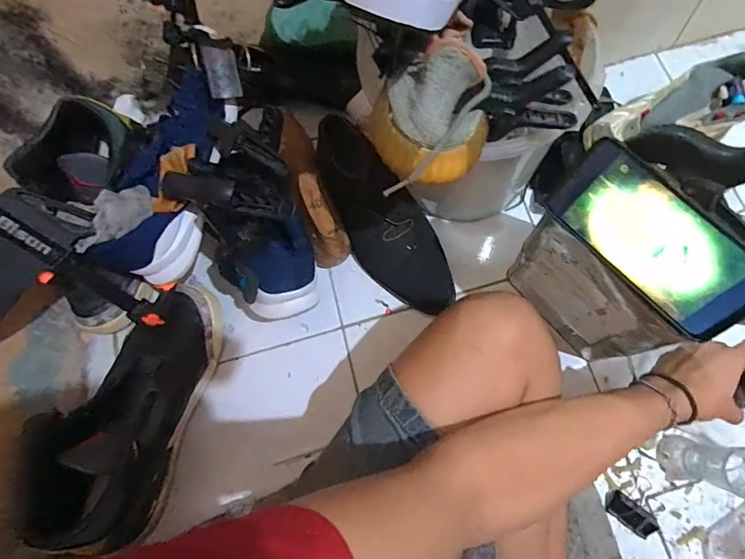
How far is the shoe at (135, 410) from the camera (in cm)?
51.4
